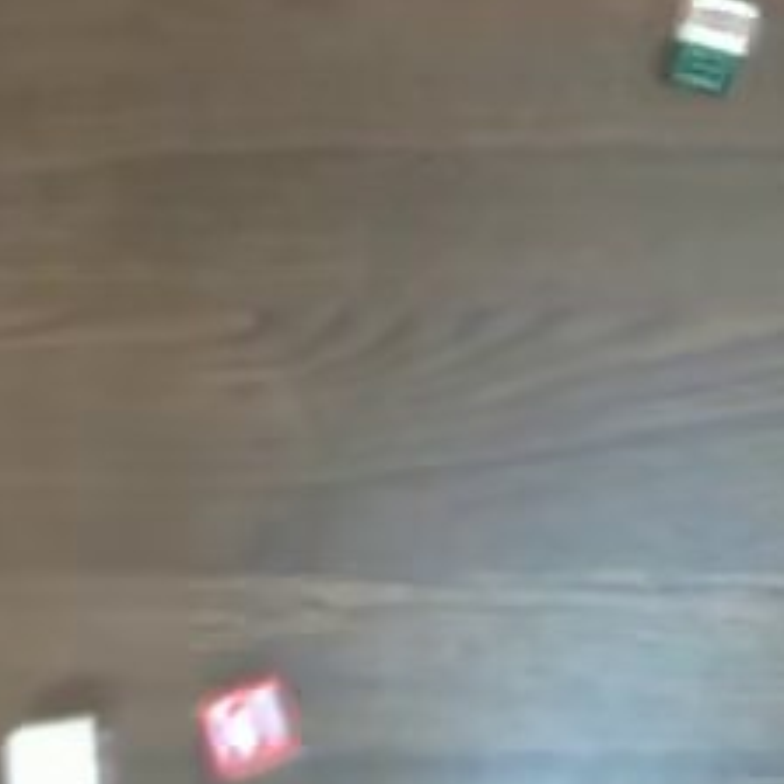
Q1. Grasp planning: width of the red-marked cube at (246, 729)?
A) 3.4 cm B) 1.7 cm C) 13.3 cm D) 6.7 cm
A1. A

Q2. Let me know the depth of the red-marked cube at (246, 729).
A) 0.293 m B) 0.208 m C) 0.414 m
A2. C

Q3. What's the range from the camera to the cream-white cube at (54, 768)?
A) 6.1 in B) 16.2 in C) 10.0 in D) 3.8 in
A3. B

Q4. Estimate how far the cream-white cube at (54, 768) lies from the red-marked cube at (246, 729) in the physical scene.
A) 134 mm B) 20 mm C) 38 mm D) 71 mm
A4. D

